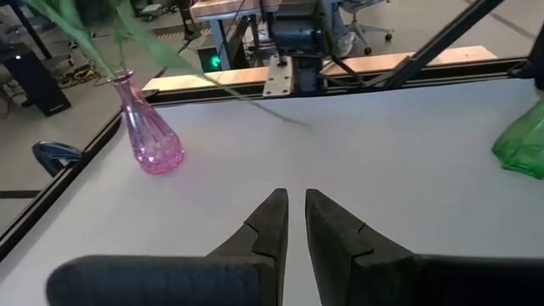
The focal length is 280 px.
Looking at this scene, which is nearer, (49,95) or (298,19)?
(298,19)

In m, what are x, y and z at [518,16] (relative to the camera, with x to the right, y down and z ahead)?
(2.420, -1.374, 2.708)

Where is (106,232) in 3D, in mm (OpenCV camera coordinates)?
(-207, 95, 338)

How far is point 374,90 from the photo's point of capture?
468mm

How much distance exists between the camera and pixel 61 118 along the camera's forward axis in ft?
8.729

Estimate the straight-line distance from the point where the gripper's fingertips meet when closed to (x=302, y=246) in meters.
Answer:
0.191

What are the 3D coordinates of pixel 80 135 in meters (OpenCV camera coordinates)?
(-1.673, -0.171, 2.361)

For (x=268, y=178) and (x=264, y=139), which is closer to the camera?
(x=268, y=178)

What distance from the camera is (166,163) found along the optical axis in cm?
40.1

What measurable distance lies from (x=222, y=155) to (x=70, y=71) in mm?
4136

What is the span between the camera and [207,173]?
0.390 meters

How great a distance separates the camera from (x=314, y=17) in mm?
395

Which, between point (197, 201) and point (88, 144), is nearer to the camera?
point (197, 201)

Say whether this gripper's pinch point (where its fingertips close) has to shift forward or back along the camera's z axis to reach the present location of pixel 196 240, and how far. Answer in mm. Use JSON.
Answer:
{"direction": "forward", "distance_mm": 201}

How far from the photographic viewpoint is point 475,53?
0.543 meters

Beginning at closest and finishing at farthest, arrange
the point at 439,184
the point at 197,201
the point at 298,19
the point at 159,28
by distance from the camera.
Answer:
the point at 439,184, the point at 197,201, the point at 298,19, the point at 159,28

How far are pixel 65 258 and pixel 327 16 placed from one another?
47.3 cm

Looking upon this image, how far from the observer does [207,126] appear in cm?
48.0

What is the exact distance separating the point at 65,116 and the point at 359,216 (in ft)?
10.669

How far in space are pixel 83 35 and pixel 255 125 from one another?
0.837 ft

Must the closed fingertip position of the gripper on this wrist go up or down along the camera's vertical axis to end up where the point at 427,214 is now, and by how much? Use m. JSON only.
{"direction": "down", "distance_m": 0.044}

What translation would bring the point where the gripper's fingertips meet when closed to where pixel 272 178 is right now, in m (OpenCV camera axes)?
(-0.012, 0.011, 0.255)

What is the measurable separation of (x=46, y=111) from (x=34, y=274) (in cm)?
322.4

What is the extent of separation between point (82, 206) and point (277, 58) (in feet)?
1.528

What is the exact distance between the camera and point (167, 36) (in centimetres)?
405.2

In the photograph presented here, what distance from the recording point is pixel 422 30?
9.079 ft

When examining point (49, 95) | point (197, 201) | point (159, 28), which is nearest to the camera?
point (197, 201)
